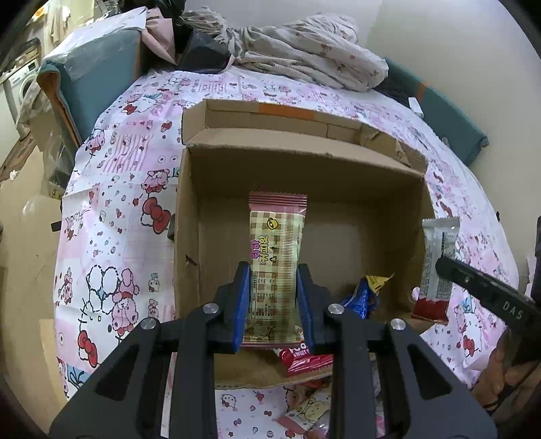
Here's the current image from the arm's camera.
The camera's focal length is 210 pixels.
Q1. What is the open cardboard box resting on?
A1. A cartoon-print cloth

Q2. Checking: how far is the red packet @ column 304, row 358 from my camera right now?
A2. 12.9 cm

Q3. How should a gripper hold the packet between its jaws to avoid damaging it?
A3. Gently, without crushing it

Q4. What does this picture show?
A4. A gripper holds a snack packet over an open cardboard box containing a few other packets, on a surface covered with cartoon-print fabric, while a hand at the right holds another packet.

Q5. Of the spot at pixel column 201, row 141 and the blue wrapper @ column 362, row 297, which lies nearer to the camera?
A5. the spot at pixel column 201, row 141

